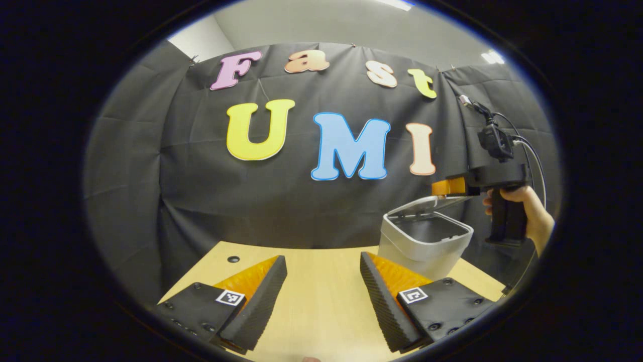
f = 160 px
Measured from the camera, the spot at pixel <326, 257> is 634 millimeters away.
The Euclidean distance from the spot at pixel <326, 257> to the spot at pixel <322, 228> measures 153 millimeters.
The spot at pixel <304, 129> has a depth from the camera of 628 millimeters.
